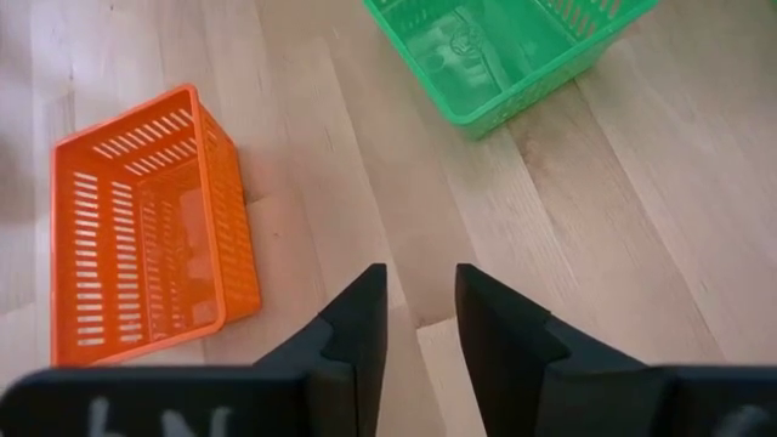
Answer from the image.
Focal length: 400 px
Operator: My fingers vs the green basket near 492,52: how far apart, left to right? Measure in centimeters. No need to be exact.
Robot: right by 6
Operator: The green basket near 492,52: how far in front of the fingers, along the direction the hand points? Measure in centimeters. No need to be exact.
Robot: 18
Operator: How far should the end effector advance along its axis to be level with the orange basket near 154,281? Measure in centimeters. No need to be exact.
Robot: 15
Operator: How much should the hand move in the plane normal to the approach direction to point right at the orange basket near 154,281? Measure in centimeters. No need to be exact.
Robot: left by 18 and down by 8
